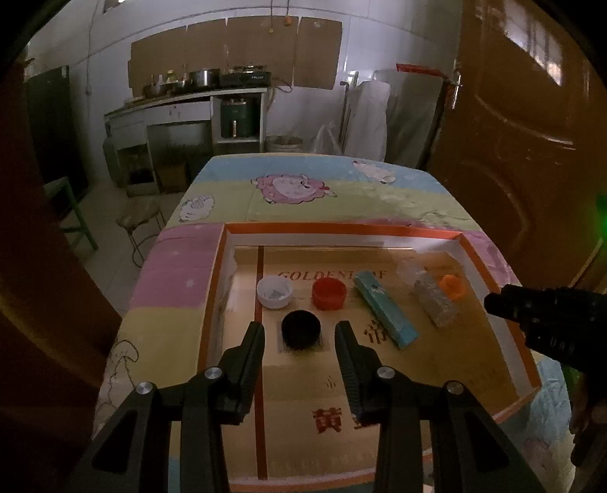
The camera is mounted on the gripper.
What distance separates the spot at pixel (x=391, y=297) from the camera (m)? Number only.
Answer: 0.200
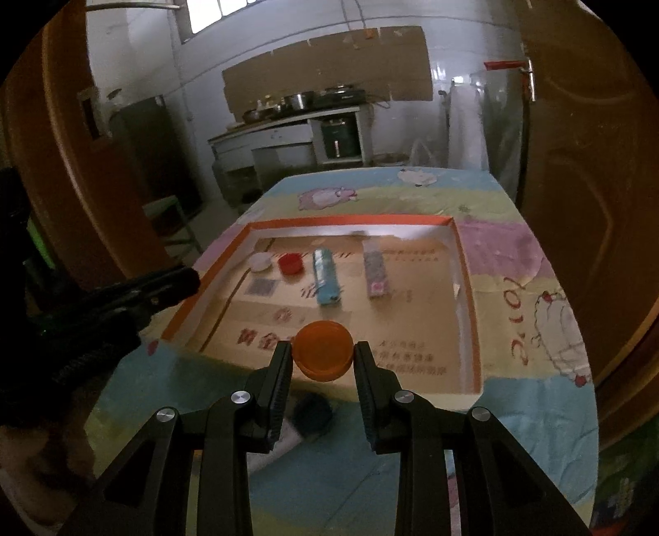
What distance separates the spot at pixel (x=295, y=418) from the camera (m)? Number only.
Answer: 0.169
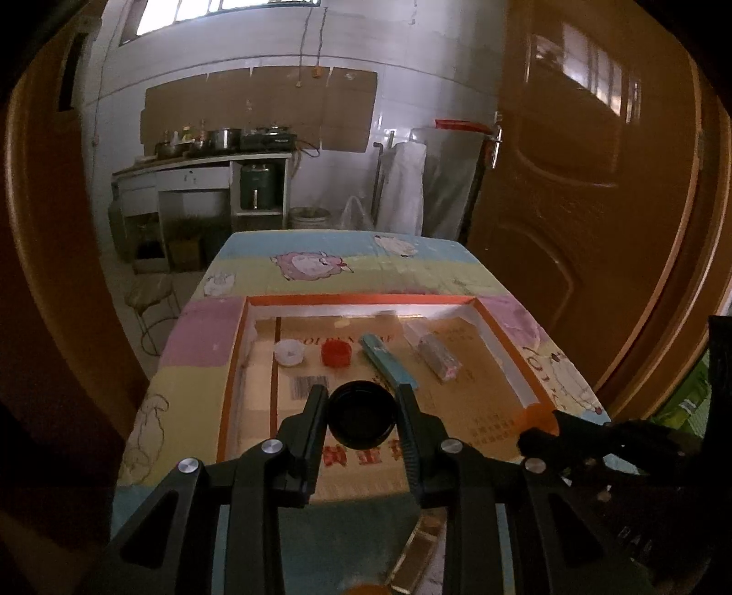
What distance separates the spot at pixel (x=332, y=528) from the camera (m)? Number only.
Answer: 0.156
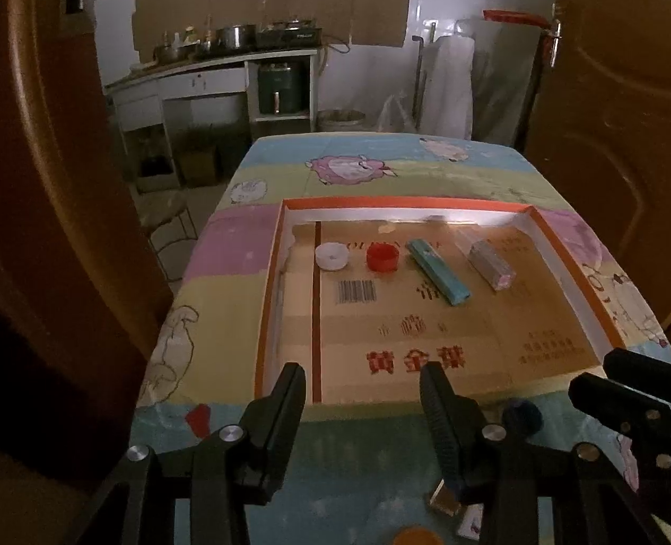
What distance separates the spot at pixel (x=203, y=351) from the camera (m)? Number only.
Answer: 0.240
